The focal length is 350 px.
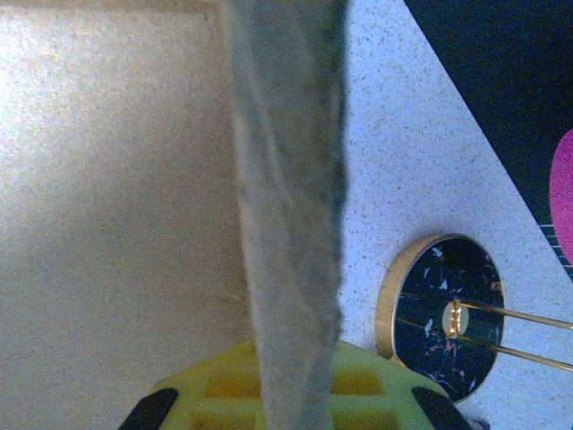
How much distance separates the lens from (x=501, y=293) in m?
0.350

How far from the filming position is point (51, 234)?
0.639 ft

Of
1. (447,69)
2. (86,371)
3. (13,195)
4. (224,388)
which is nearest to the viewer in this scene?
(224,388)

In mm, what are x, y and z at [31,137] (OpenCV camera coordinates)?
(-139, -42, 191)

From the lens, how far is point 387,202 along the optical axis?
1.018ft

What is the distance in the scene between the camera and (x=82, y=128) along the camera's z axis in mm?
202

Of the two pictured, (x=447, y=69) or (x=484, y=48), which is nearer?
(x=484, y=48)

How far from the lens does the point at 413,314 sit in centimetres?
29.5

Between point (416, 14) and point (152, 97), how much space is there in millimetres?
260

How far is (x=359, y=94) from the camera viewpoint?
299 millimetres

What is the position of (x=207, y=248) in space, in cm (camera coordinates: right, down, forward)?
(-5.2, 2.2, 23.2)

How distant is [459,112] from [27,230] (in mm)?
377

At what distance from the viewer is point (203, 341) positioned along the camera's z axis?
230 mm

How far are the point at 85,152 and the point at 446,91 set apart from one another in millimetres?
325

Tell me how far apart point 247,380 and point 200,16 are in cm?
23.2

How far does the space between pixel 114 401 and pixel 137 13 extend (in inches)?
9.44

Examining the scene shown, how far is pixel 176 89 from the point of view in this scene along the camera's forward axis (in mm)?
223

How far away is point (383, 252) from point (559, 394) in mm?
340

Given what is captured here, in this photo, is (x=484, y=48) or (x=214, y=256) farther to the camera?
(x=484, y=48)

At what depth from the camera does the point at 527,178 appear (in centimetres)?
38.6

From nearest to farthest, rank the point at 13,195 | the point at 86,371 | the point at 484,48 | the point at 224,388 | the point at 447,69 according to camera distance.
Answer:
the point at 224,388
the point at 13,195
the point at 86,371
the point at 484,48
the point at 447,69

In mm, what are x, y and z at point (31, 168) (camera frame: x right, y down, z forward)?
(-139, -25, 191)

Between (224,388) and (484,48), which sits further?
(484,48)
